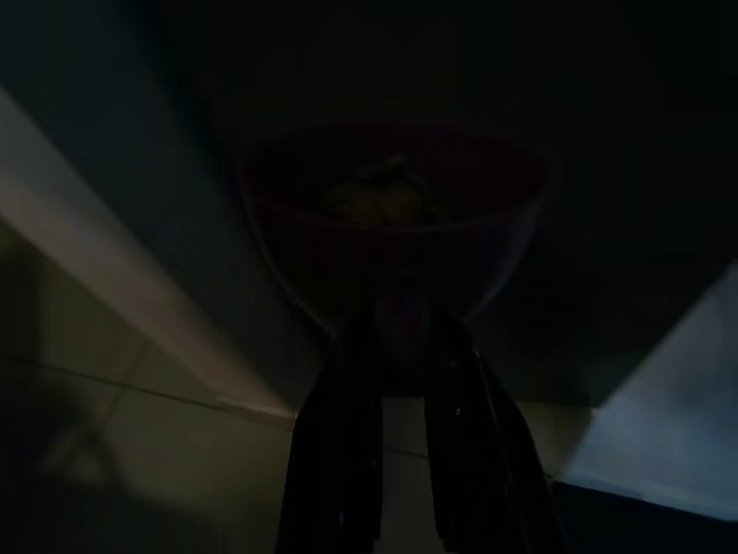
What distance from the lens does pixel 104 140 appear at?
0.319m

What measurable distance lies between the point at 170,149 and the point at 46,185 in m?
0.091

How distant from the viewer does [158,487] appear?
0.871 meters

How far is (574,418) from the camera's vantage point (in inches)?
32.45

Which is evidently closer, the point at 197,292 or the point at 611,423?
the point at 197,292

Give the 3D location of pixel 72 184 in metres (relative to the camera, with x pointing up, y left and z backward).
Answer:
(0.061, 0.209, -0.317)

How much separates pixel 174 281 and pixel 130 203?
0.302ft

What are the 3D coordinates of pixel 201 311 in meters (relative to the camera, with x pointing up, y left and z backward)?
(-0.038, 0.178, -0.472)

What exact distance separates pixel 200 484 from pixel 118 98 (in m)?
0.760

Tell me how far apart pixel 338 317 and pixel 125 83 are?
30.2 cm

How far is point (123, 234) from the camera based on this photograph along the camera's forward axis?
36.3 centimetres

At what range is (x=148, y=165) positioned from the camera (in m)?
0.357

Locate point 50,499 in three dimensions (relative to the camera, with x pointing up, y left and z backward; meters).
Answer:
(-0.433, 0.624, -0.879)

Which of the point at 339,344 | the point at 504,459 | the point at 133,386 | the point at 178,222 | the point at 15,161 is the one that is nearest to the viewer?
the point at 504,459

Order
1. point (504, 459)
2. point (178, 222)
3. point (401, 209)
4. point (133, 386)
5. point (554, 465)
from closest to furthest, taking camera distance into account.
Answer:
point (504, 459)
point (401, 209)
point (178, 222)
point (554, 465)
point (133, 386)

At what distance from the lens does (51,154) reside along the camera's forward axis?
11.58 inches

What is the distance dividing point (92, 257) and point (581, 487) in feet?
2.606

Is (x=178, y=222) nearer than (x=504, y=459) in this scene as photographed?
No

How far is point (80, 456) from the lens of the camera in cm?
91.8

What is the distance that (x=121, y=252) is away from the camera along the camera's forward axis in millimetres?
387

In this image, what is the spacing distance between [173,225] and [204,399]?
2.168 feet

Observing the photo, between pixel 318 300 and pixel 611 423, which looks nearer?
pixel 318 300

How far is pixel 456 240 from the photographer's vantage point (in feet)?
0.326
